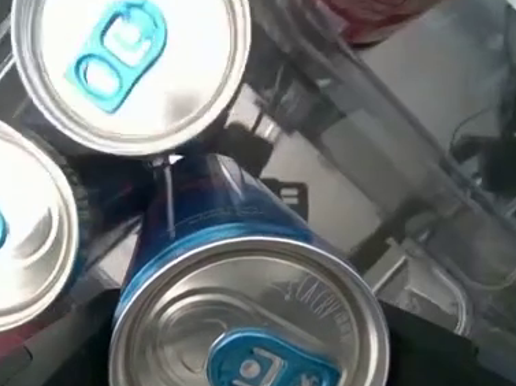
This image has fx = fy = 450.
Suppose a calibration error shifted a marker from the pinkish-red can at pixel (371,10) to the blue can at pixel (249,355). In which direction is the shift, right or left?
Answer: Left.
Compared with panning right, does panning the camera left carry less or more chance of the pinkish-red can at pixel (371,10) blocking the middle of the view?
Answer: Less.
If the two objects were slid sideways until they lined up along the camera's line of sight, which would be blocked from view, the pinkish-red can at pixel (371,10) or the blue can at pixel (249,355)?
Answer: The pinkish-red can.
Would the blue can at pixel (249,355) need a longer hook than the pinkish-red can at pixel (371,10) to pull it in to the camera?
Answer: No.
